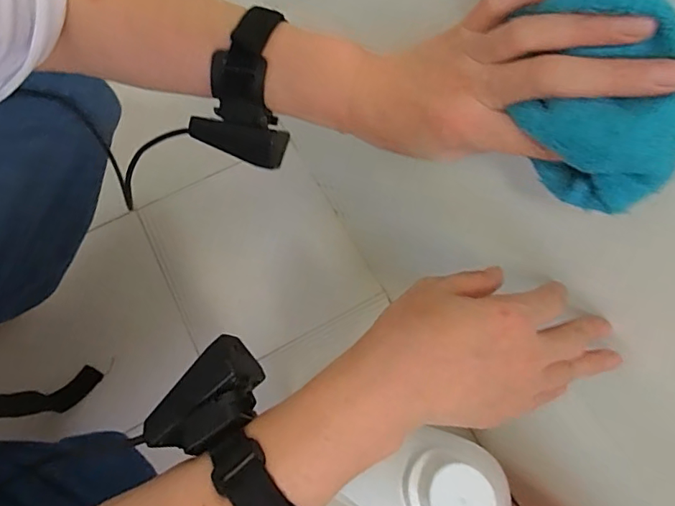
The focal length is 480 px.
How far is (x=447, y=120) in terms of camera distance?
0.262 meters

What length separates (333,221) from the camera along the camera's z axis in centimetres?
75.8

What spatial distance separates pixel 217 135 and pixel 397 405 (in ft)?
0.707

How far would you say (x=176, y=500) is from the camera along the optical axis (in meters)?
0.246

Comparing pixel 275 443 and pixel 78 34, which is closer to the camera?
pixel 275 443

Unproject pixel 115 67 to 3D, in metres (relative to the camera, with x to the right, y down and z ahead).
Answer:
(-0.153, -0.127, 0.307)

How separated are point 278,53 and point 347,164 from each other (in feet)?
1.528

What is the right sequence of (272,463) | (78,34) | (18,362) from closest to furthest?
(272,463), (78,34), (18,362)

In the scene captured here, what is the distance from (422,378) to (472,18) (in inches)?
7.53

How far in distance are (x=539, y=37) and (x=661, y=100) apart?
2.20 inches

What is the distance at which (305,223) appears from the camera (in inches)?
30.06

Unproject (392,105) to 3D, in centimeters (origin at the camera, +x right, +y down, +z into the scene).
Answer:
(3.1, -8.7, 28.1)

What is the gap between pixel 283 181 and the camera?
0.764 m

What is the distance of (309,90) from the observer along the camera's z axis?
0.983 ft

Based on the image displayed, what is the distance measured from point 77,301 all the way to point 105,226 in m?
0.120

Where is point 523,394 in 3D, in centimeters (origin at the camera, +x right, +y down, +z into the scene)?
(10.1, 7.6, 29.1)

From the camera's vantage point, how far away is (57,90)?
44.2 centimetres

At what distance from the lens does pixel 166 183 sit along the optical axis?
2.481ft

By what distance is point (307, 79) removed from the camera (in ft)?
0.968

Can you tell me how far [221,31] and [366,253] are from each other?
0.495 metres

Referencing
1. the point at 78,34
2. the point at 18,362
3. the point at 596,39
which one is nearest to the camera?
the point at 596,39

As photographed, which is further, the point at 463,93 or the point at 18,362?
the point at 18,362

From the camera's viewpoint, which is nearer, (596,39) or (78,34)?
(596,39)
